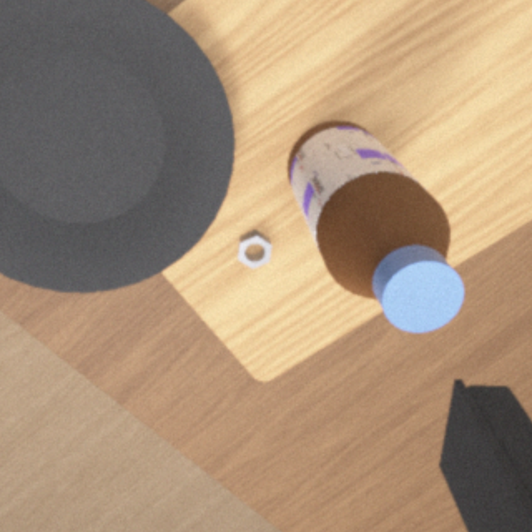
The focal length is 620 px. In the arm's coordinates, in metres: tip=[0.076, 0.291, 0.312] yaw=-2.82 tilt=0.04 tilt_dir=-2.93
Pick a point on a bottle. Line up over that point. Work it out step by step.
Bottle: at (374, 225)
Where the gripper would land: (196, 118)
Offset right in the image ≈ 0.071 m
Offset up in the image ≈ -0.015 m
Image right, in the arm's axes = (cos(yaw), sin(yaw)) = (cos(-2.82), sin(-2.82)) = (-0.949, -0.316)
Image up, in the arm's axes = (-sin(yaw), cos(yaw)) = (0.316, -0.949)
Move = offset right * image right + offset up * image up = 0.071 * (-0.949, -0.316) + (-0.015) * (0.316, -0.949) = (-0.072, -0.008) m
New position = tip + move = (0.076, 0.291) + (-0.072, -0.008) = (0.004, 0.283) m
Length of the move = sqrt((-0.072)^2 + (-0.008)^2) = 0.072 m
Already lined up (within 0.02 m)? 0.072 >= 0.02, so no
